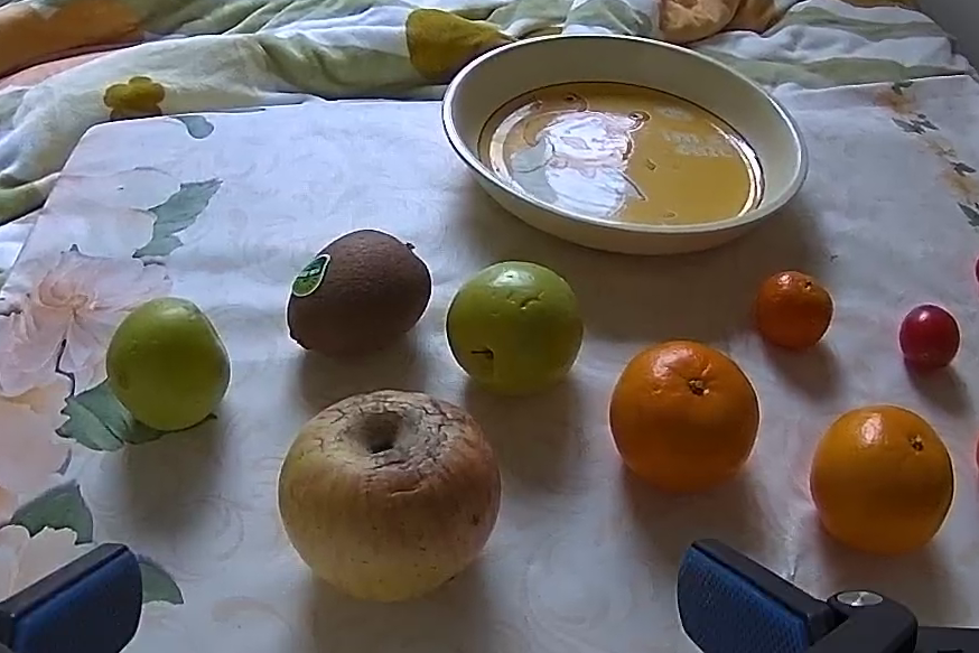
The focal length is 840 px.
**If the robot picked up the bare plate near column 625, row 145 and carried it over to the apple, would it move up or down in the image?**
Down.

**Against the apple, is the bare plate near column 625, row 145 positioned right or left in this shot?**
Right.

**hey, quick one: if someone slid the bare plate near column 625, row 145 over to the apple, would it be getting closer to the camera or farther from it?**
Closer.

